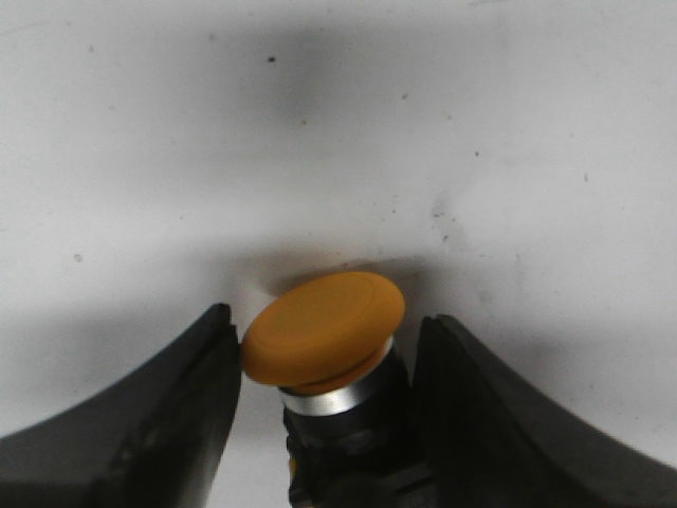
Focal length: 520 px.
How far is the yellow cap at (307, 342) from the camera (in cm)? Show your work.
Actual size: about 3.9 cm
Endpoints: (247, 373), (402, 295)
Apparent size = sqrt((402 - 247)^2 + (373 - 295)^2) = 174 px
Distance from the camera = focal length * actual size / apparent size = 520 * 3.9 / 174 = 11.7 cm
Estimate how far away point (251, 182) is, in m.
0.126
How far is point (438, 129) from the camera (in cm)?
12.9
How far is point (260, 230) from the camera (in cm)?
12.9
